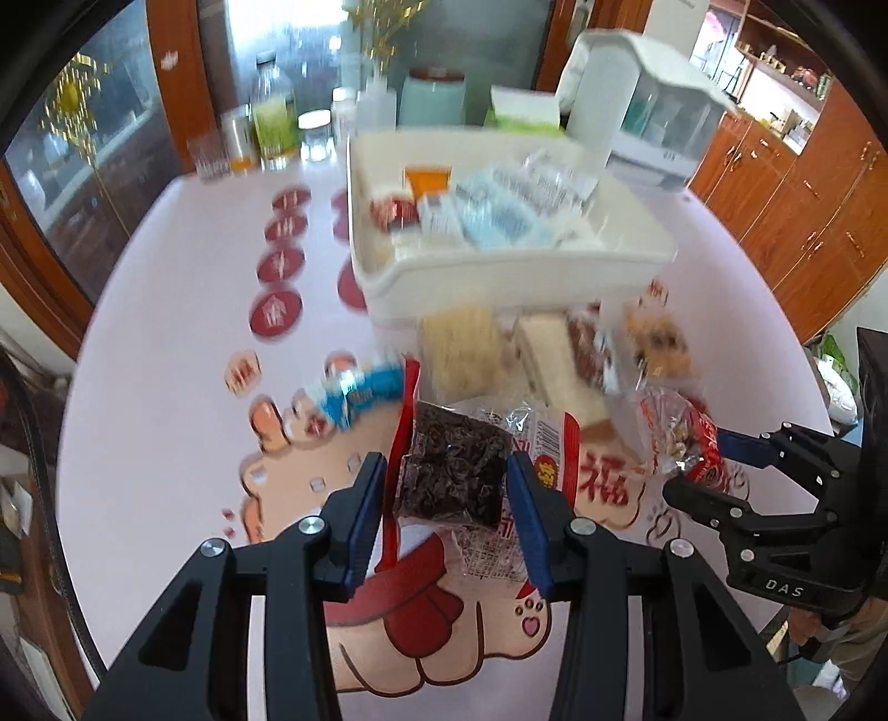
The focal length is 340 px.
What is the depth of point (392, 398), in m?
0.257
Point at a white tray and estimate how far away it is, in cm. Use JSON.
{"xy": [504, 286], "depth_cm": 27.1}
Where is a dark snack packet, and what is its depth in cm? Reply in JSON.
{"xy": [454, 466], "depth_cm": 10.4}
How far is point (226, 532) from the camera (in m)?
0.199
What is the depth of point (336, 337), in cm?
28.5
